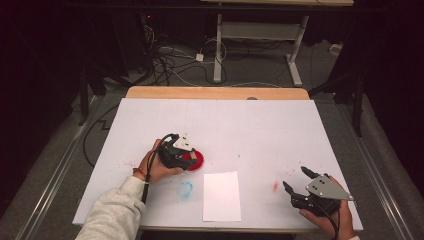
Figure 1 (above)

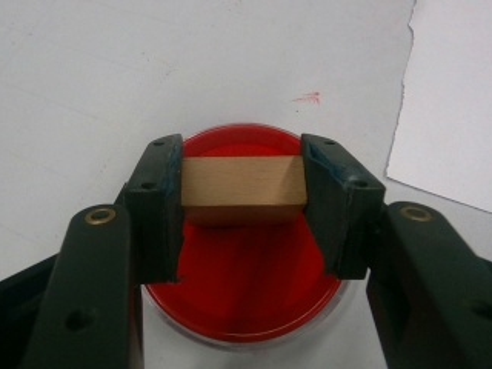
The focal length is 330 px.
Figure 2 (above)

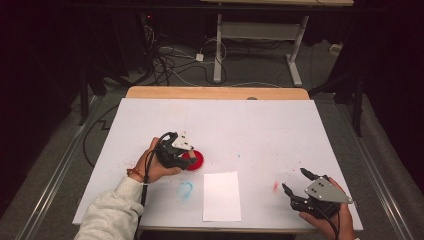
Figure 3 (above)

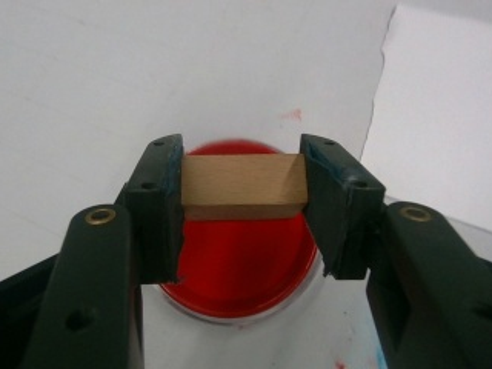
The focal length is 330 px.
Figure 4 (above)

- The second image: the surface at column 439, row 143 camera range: 0.14 meters
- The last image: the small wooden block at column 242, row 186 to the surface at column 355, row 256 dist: 0.03 meters
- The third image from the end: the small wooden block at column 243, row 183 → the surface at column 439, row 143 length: 0.09 meters
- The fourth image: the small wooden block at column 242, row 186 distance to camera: 0.09 meters
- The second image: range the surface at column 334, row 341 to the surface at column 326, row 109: 0.09 meters
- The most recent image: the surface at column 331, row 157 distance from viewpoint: 0.09 meters
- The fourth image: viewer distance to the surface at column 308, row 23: 0.19 meters
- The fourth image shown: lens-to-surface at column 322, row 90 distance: 0.17 meters
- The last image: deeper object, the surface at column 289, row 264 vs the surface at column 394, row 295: the surface at column 289, row 264
